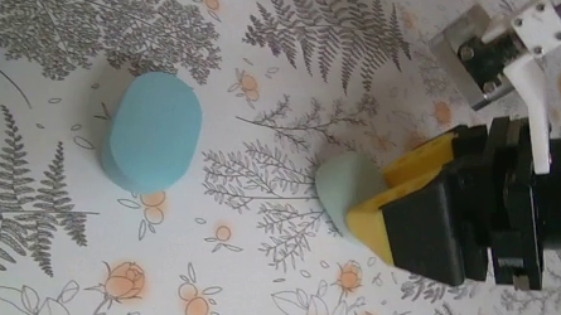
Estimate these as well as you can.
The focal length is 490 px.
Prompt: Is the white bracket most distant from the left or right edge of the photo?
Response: Left

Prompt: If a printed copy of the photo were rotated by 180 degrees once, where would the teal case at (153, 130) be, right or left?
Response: Right

